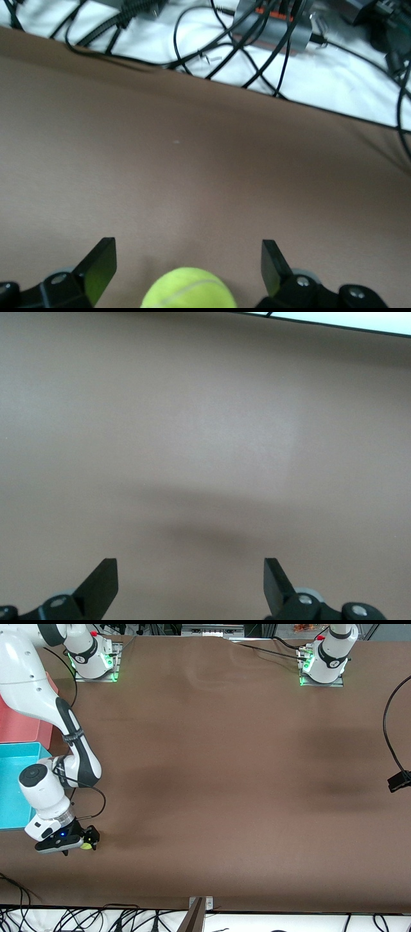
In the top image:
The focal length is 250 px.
Estimate depth: pixel <362, 138>. Use centimetres. Tell me briefly.
28.3 cm.
How far is the tennis ball seen at <187, 289> from where the picture was taken, in centimetres? Tell me briefly.
Roughly 15.5 cm.
pixel <358, 238> vs pixel <132, 290>, which is further away
Tell me briefly.
That would be pixel <358, 238>.
what is distance of pixel <95, 77> to the camera
Use centimetres. Tell me briefly.
Estimated at 28.1 cm.
